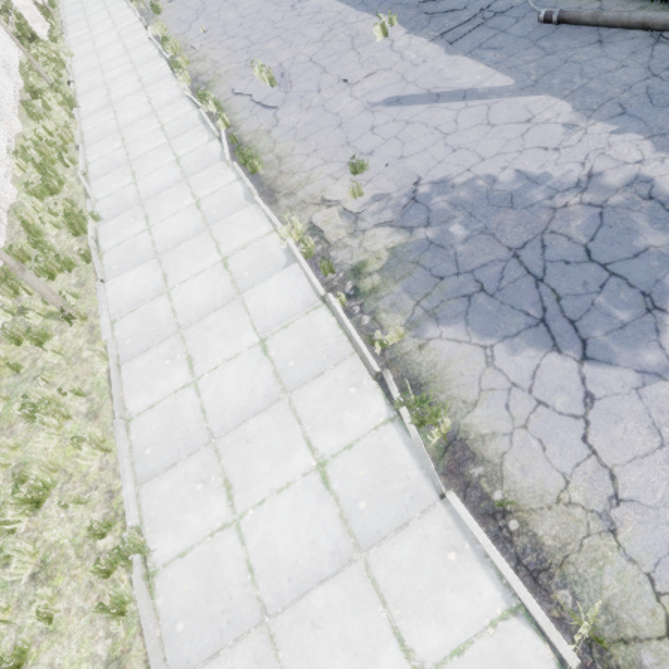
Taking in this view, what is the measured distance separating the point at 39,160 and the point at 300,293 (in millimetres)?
10159

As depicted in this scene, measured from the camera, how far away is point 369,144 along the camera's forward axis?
843cm

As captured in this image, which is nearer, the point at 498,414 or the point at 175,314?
the point at 498,414

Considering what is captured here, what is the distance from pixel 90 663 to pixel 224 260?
5.14 m

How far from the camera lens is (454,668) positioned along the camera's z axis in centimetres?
400

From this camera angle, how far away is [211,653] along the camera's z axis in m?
4.67

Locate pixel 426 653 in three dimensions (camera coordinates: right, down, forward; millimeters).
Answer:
(757, 2531, 4115)

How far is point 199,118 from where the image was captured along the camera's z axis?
1121cm

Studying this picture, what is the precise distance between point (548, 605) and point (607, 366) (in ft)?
7.52

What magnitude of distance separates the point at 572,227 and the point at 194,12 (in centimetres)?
1701

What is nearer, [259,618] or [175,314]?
[259,618]

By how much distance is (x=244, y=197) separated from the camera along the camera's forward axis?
8.67 metres

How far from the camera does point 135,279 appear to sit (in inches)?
322

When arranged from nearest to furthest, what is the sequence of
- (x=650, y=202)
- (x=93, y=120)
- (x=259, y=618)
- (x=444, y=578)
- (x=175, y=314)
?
(x=444, y=578)
(x=259, y=618)
(x=650, y=202)
(x=175, y=314)
(x=93, y=120)

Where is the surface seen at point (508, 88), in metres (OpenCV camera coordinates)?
(3.17, -4.48, 8.08)

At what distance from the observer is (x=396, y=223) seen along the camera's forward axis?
277 inches

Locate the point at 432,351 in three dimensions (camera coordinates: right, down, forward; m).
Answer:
(1.16, 0.17, 5.61)

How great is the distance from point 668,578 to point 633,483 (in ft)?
2.38

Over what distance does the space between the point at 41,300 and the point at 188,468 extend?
4.73 m

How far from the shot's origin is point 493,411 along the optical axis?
499cm

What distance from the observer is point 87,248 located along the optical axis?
9.31m

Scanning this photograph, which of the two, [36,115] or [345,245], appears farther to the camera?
[36,115]

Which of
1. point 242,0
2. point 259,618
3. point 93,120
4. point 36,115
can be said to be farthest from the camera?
point 242,0
